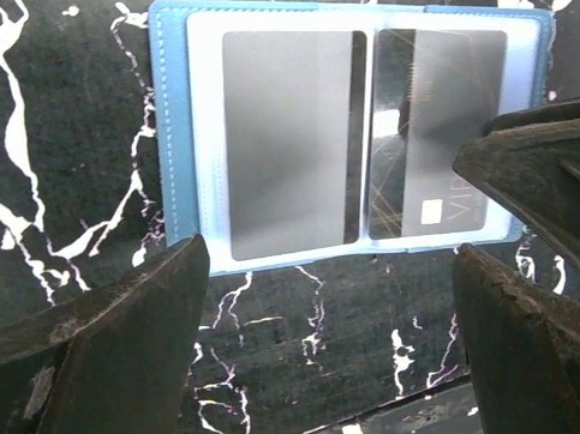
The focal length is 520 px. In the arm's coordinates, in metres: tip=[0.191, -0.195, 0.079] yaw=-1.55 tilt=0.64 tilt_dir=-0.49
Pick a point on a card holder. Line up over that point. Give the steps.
Card holder: pixel (323, 98)
Where the gripper would land: (277, 188)
Offset right in the picture ≈ 0.018 m
Offset up in the picture ≈ 0.034 m
Picture right, in the arm's axes = (cos(yaw), sin(yaw)) = (cos(-1.55), sin(-1.55)) = (0.021, -1.000)
Picture up, in the arm's axes = (-sin(yaw), cos(yaw)) = (1.000, 0.021)
Move = offset right × picture right + offset up × picture up = 0.018 × (0.021, -1.000) + 0.034 × (1.000, 0.021) = (0.034, -0.017) m
Target = tip + move = (0.191, -0.195) + (0.034, -0.017) = (0.225, -0.212) m
Distance to move = √(0.034² + (-0.017)²) = 0.038 m
Already lined up (within 0.02 m)? 0.038 ≥ 0.02, so no
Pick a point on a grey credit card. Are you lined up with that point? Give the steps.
Grey credit card: pixel (437, 74)
Where the gripper would land: (277, 188)
Offset right in the picture ≈ 0.064 m
Offset up in the picture ≈ 0.041 m
Picture right, in the arm's axes = (cos(yaw), sin(yaw)) = (cos(-1.55), sin(-1.55)) = (0.021, -1.000)
Picture up, in the arm's axes = (-sin(yaw), cos(yaw)) = (1.000, 0.021)
Move = offset right × picture right + offset up × picture up = 0.064 × (0.021, -1.000) + 0.041 × (1.000, 0.021) = (0.042, -0.063) m
Target = tip + move = (0.191, -0.195) + (0.042, -0.063) = (0.233, -0.258) m
Distance to move = √(0.042² + (-0.063)²) = 0.076 m
Lined up (within 0.02 m)? 0.076 ≥ 0.02, so no
